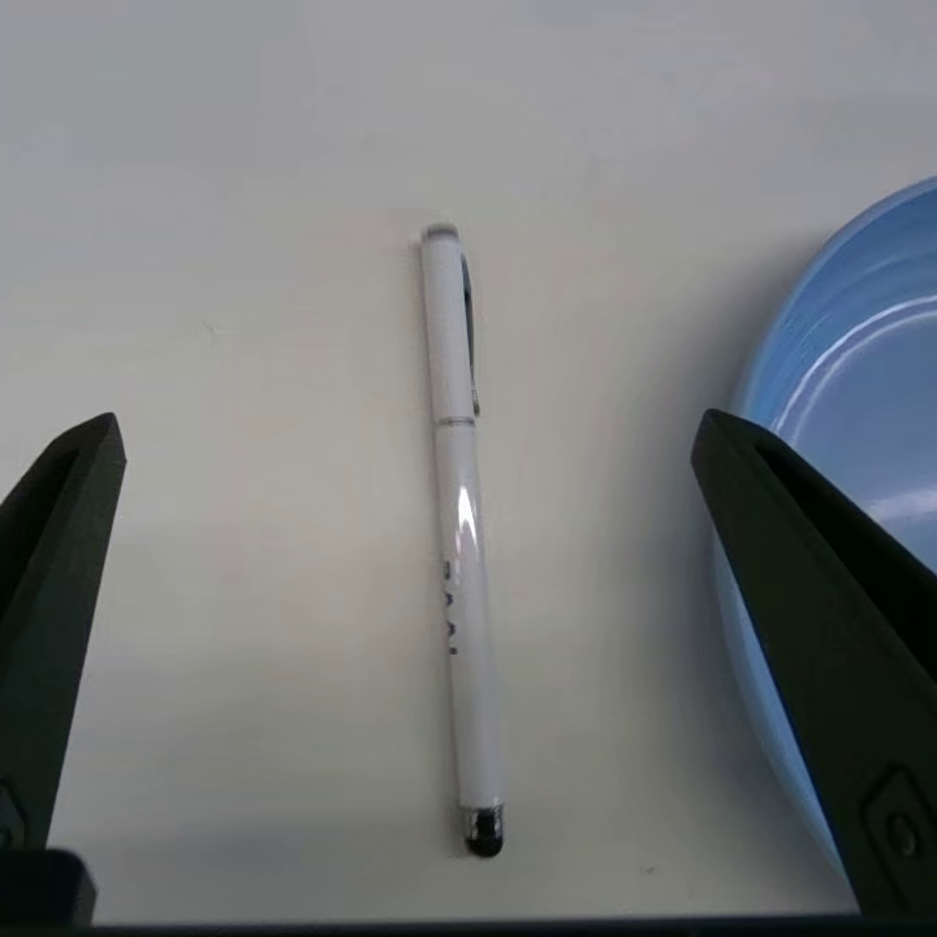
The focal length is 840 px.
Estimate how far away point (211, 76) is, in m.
0.201
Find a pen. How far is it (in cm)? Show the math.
Position in the image: (456, 407)
Edge pixels: (443, 225), (481, 855)
Size in the image = √((481 − 443)² + (855 − 225)²) = 631 px
Physical size ≈ 14.1 cm
Distance from the camera = focal length × physical size ÷ size in the image = 840 × 14.1 ÷ 631 = 18.8 cm
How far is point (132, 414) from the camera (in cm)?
18.2
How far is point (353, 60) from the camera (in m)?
0.209
